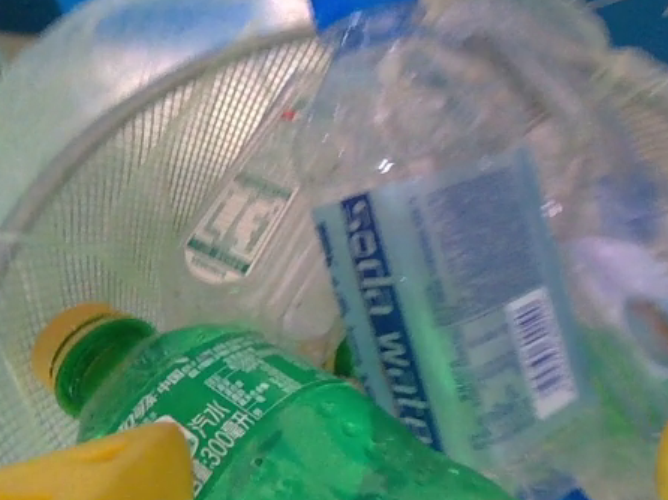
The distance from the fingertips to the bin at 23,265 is one hundred thirty-seven millimetres.
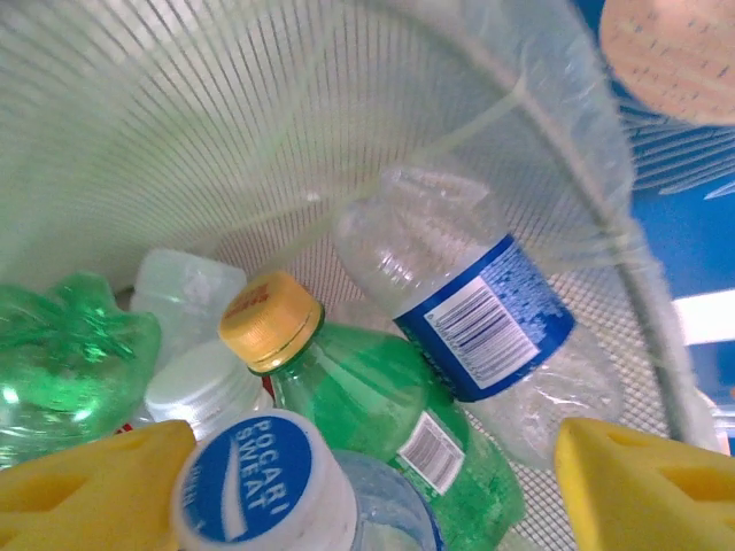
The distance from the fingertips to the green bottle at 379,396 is fifty-nine millimetres.
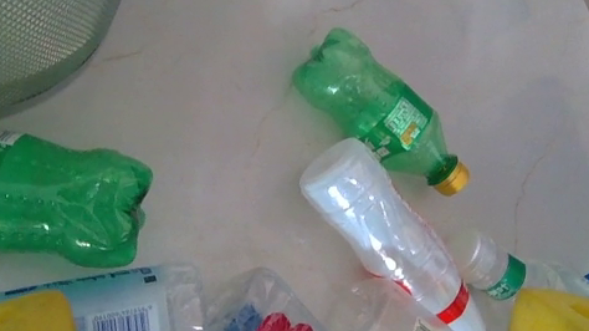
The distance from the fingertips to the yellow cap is three hundred twenty millimetres.
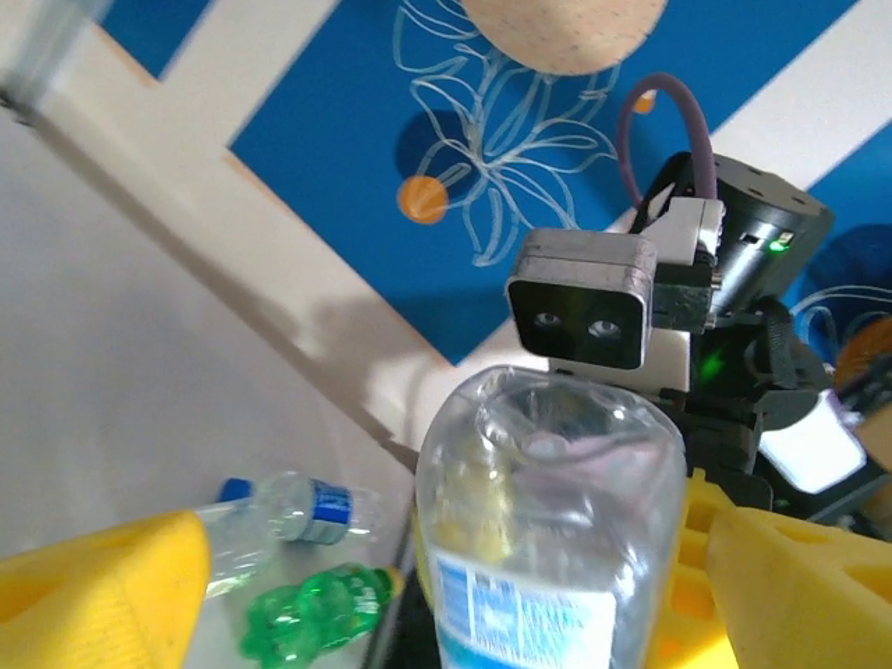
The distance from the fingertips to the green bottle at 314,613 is three hundred seventy-six millimetres.
